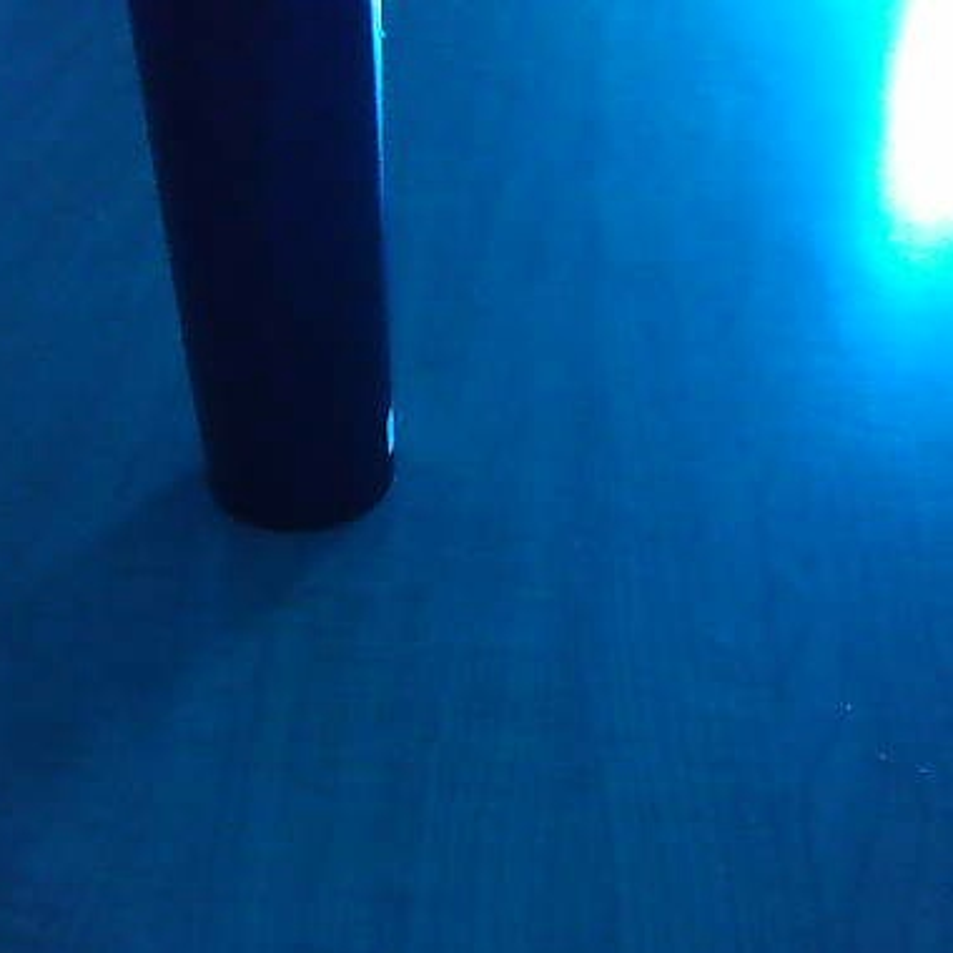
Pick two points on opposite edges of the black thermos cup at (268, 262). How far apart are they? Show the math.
Actual size ≈ 5.8 cm
Endpoints: (174, 265), (382, 259)
Size in the image = √((382 − 174)² + (265 − 259)²) = 208 px
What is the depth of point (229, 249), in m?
0.305
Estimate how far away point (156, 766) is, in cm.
31.1
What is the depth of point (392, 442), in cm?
38.7
